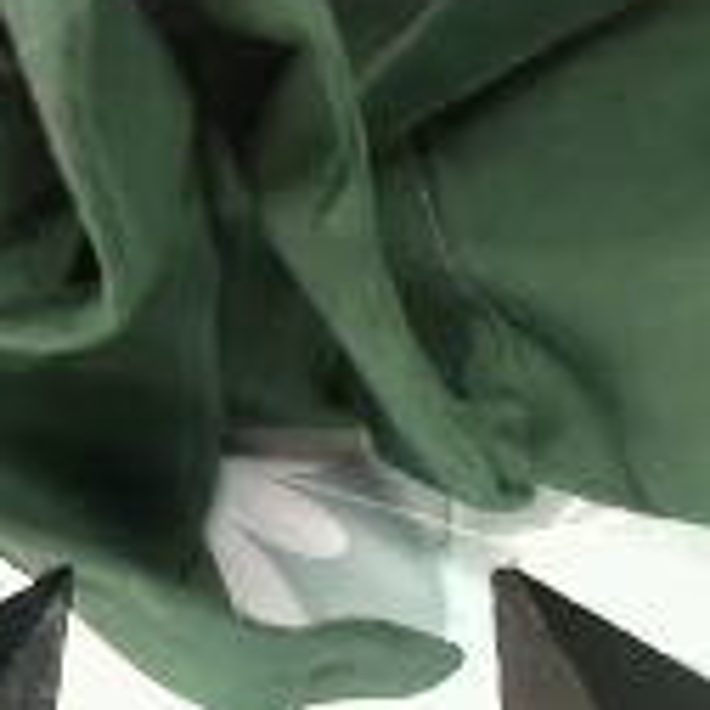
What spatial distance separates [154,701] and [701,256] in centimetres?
18.4

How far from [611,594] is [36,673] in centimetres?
11.9

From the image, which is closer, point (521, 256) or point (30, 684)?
point (30, 684)

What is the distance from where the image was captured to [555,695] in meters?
0.169

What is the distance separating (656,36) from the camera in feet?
0.711

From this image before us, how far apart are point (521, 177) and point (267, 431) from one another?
0.266ft

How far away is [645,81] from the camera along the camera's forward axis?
22.0cm

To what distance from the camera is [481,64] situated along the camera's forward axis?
9.04 inches

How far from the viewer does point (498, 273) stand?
24.1 cm

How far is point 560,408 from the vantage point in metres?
0.244

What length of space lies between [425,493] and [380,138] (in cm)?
7.3

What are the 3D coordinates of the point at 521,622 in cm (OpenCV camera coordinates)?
(2.3, 3.7, 18.0)

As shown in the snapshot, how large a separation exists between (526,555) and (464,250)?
62mm

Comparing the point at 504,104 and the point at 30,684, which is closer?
the point at 30,684

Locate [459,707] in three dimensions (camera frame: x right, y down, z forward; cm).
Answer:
(2.2, 7.5, 27.6)

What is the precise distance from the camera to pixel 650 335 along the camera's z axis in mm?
230

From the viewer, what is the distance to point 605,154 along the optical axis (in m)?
0.226

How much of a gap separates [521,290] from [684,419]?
37 millimetres

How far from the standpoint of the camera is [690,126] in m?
0.217

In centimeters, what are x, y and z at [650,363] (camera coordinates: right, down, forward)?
(5.2, 0.1, 23.2)
